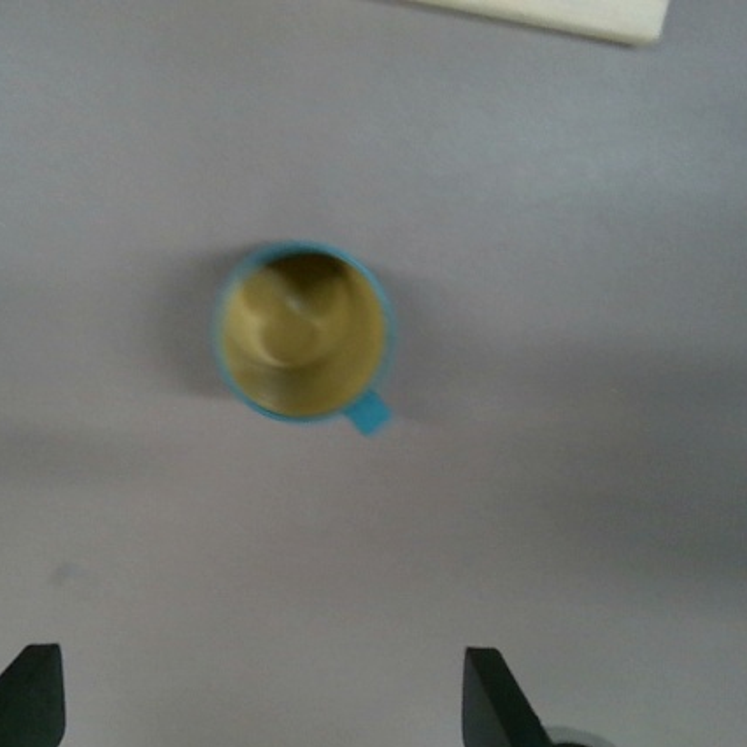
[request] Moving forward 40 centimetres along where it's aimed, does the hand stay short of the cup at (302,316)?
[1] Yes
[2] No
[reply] [2] No
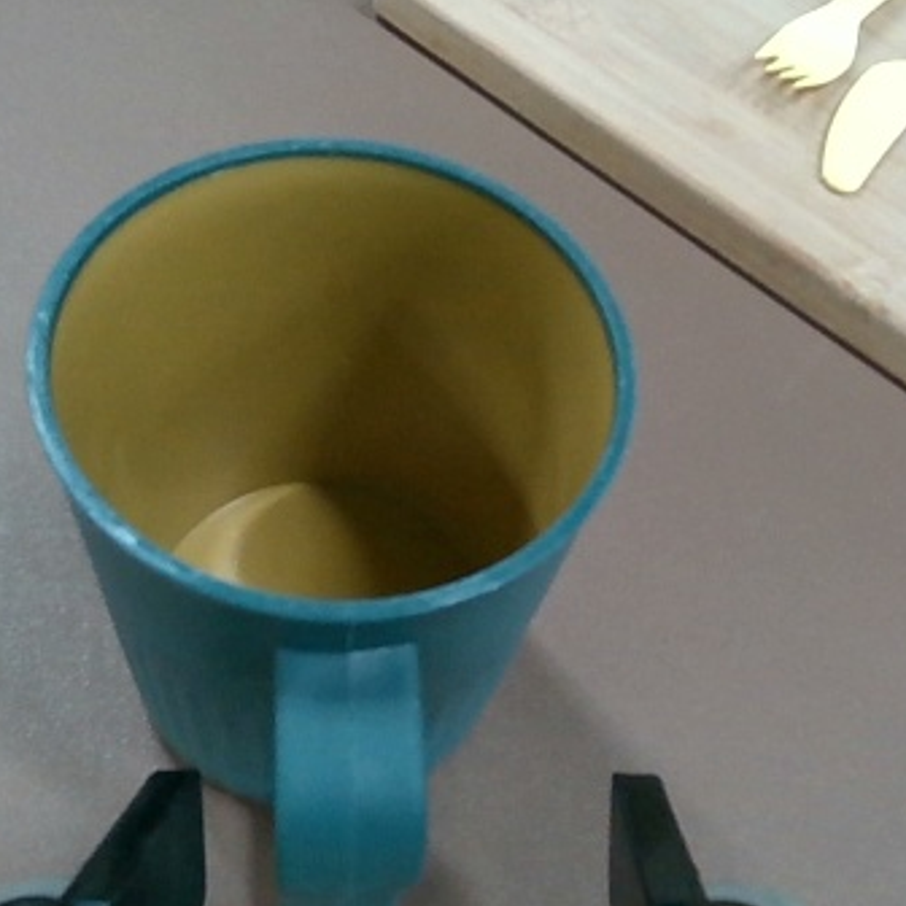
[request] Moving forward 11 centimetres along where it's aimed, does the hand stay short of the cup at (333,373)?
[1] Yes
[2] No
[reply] [2] No
